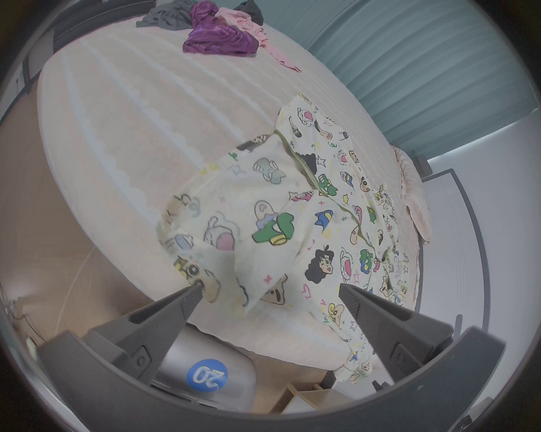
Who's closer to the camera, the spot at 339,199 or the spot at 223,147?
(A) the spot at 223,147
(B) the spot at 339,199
A
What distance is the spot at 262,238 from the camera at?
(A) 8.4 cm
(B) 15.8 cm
B
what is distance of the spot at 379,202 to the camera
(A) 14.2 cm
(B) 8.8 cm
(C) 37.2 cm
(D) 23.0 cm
C
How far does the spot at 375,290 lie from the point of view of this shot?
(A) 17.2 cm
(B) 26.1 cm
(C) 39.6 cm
B
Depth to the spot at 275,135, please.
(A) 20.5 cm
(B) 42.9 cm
A
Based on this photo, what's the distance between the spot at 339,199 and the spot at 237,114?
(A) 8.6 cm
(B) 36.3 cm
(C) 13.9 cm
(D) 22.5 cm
D
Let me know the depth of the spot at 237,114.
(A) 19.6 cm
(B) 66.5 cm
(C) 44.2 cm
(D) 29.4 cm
A
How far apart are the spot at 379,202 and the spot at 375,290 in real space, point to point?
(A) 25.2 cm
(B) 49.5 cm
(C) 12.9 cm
A
